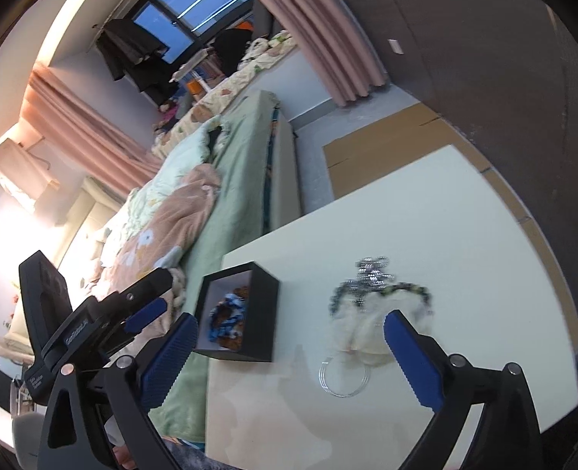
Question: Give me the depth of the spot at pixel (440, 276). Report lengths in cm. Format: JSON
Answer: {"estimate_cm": 20.0}

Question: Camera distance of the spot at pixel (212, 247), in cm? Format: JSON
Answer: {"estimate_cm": 51.2}

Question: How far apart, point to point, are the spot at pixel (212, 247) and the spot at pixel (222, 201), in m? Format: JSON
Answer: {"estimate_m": 0.172}

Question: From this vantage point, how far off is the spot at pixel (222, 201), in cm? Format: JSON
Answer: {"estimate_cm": 63.3}

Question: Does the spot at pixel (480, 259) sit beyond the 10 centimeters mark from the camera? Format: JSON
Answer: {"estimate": true}

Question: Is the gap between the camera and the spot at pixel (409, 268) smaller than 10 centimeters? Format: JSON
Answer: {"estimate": false}

